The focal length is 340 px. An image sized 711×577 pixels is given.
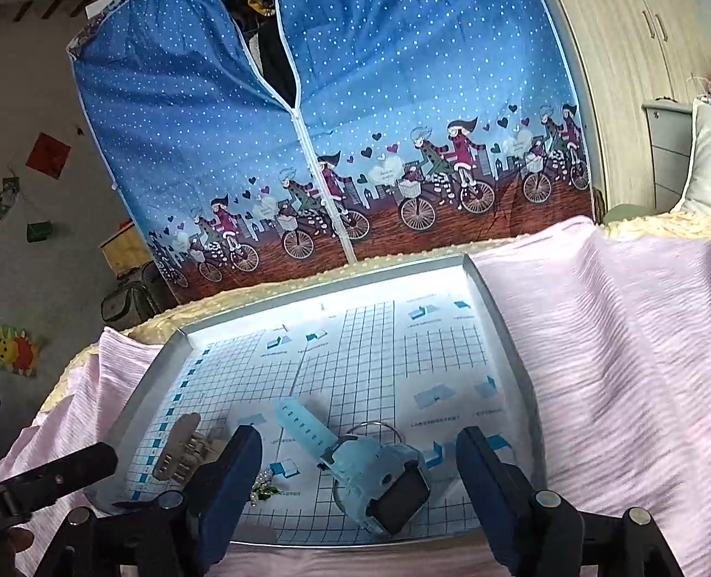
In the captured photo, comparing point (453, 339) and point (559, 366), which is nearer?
point (559, 366)

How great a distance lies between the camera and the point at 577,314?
0.746 feet

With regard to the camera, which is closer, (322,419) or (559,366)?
(559,366)

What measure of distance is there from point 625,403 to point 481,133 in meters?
0.811

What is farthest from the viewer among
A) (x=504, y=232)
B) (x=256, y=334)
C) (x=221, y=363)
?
(x=504, y=232)

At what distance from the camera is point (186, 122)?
2.922 feet

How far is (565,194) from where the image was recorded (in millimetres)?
845

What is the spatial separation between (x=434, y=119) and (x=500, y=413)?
0.791 m

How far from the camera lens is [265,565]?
0.456 feet

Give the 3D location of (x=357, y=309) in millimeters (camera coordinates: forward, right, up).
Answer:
(343, 2, -21)

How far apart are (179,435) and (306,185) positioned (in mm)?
824

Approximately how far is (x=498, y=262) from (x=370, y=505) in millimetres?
277

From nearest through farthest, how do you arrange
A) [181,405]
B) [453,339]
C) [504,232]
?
[453,339] < [181,405] < [504,232]

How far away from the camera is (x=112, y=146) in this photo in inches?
37.54

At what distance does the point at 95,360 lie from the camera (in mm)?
396

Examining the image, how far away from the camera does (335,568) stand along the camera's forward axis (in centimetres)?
13.0

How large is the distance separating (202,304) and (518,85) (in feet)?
2.919

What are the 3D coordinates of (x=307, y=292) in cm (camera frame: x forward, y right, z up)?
(35.4, -4.9, -0.4)

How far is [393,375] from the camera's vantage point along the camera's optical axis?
24.6cm

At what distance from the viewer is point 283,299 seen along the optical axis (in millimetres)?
360

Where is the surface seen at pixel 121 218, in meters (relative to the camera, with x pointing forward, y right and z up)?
(2.137, -1.766, 0.605)

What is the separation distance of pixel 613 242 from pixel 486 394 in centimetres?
22.8

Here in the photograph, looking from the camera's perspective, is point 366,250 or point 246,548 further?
point 366,250
